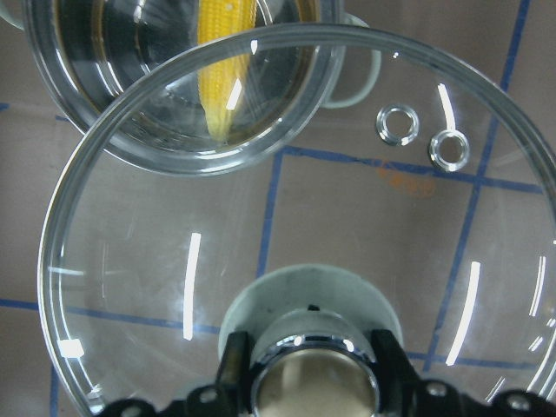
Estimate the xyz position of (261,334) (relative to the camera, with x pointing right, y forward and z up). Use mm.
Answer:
(-6, 141, -44)

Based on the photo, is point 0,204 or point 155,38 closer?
point 155,38

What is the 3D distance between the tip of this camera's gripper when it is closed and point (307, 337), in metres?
0.039

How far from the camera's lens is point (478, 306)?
51.1 cm

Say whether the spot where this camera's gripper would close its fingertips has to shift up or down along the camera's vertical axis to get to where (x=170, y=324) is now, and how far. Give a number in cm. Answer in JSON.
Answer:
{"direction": "down", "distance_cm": 6.7}

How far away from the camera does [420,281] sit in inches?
19.76

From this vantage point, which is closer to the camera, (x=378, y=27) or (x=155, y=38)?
(x=155, y=38)

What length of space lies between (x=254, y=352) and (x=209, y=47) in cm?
12.5

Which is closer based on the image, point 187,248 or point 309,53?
point 309,53

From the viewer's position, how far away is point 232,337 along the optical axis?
15.0cm

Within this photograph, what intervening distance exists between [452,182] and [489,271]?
0.413 feet

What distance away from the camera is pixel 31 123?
1.469 ft

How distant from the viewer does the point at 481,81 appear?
17.6 cm

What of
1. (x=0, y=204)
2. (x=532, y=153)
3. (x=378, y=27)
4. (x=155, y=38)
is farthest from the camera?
(x=0, y=204)

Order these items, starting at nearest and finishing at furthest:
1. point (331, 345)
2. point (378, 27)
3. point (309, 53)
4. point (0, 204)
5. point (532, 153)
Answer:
point (331, 345) → point (532, 153) → point (309, 53) → point (378, 27) → point (0, 204)

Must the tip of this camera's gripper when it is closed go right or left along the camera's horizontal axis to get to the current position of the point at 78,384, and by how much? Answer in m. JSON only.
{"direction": "left", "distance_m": 0.105}

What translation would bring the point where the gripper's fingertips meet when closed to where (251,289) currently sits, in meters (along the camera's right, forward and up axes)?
(-0.023, -0.007, 0.027)

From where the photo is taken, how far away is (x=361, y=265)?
0.495 metres

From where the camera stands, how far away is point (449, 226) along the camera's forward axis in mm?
485

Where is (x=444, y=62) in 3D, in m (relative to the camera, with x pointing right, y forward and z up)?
(0.071, 0.173, 0.063)

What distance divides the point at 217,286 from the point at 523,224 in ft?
1.228

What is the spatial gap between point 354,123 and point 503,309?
306mm

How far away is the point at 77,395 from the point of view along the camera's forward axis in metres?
0.184

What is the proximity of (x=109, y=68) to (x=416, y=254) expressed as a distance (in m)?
0.392

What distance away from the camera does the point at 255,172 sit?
46.5 cm

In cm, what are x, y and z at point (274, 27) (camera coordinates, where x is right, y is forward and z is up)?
(-0.2, 17.1, 7.7)

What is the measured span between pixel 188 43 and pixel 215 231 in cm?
20.6
